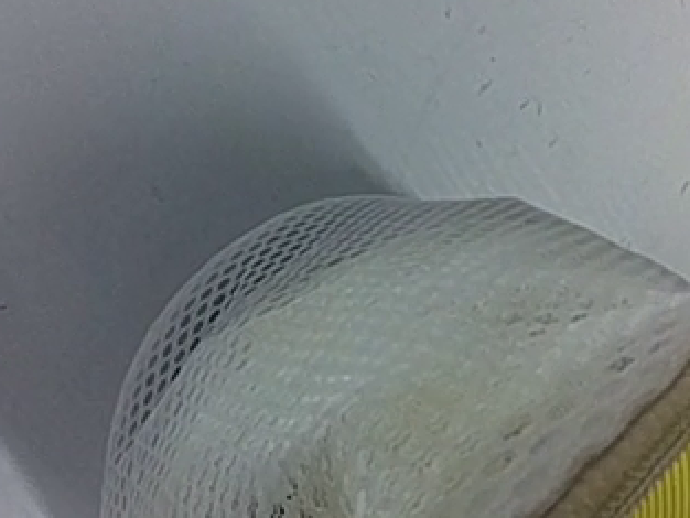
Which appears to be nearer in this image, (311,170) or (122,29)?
(122,29)

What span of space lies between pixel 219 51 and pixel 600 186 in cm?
15.3

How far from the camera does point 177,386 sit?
0.205 m

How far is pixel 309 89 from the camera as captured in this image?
9.40 inches

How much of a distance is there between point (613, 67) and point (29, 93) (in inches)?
8.54

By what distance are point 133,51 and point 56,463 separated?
12.6cm

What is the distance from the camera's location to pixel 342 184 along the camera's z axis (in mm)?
243

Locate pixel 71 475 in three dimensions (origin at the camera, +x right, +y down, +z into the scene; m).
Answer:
(-0.084, 0.065, 0.213)

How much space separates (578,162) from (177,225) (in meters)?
0.152

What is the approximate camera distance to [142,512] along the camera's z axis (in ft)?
0.637

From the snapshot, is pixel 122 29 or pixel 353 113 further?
pixel 353 113

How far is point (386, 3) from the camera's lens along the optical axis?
24.8 centimetres

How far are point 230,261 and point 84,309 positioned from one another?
0.152 ft

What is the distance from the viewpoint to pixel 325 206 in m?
0.238

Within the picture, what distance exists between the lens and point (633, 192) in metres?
0.287

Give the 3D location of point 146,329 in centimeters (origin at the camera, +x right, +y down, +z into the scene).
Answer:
(-6.0, 2.1, 22.1)

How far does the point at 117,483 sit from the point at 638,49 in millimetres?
255

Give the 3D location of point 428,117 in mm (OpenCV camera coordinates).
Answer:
(28, -48, 254)

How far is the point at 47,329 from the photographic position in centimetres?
21.1

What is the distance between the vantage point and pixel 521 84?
26.7 cm
